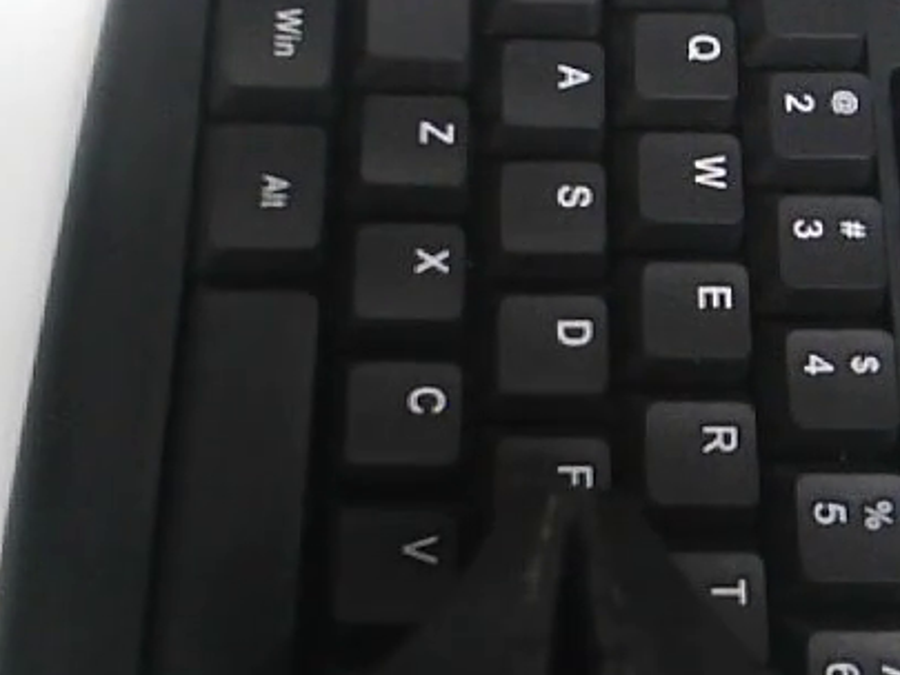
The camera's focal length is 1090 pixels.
Seen from the wrist camera, the keyboard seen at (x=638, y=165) is offset from the fingertips by 11 millimeters right.
Measured along the approach axis, the fingertips are short of the keyboard by 49 millimeters.
